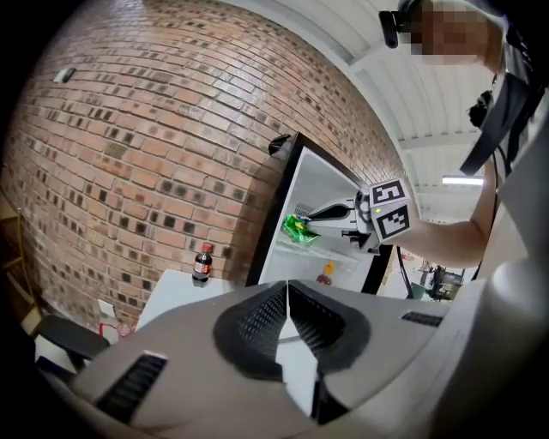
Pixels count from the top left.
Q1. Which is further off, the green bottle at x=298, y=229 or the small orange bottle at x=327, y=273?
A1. The small orange bottle.

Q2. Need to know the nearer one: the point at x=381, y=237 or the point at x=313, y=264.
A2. The point at x=381, y=237.

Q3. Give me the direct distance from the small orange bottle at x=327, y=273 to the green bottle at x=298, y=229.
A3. 10.4 inches.

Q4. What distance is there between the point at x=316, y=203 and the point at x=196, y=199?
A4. 18.4 inches.

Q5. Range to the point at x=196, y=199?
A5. 16.9 inches.

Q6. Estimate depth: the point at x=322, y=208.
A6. 10.8 inches.

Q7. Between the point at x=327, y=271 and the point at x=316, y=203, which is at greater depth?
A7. The point at x=316, y=203.

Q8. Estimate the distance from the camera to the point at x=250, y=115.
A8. 18.7 inches.

